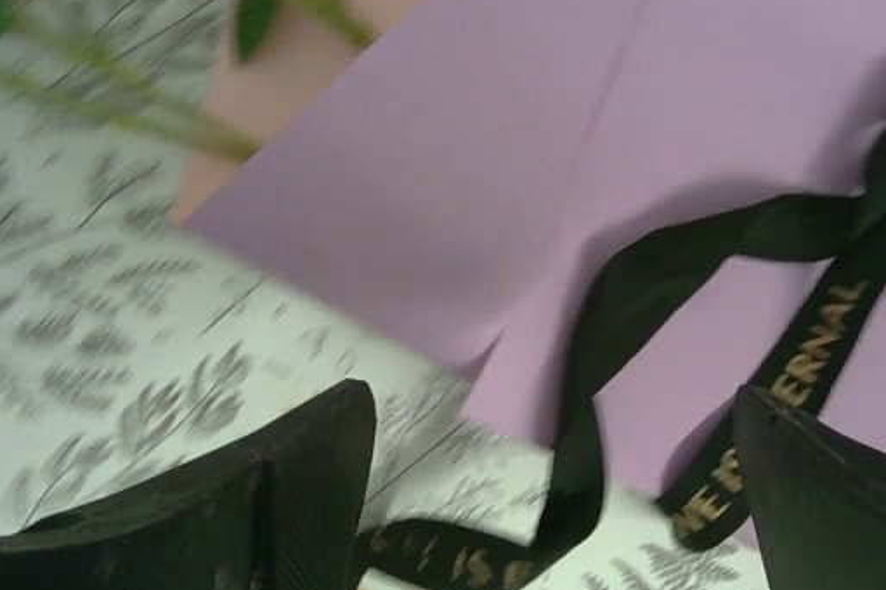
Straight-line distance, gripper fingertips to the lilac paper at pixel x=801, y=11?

The fingertips are 0.164 m from the lilac paper at pixel x=801, y=11.

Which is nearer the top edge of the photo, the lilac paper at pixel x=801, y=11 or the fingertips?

The lilac paper at pixel x=801, y=11 is closer to the top edge than the fingertips.

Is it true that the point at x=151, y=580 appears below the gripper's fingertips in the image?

Yes.

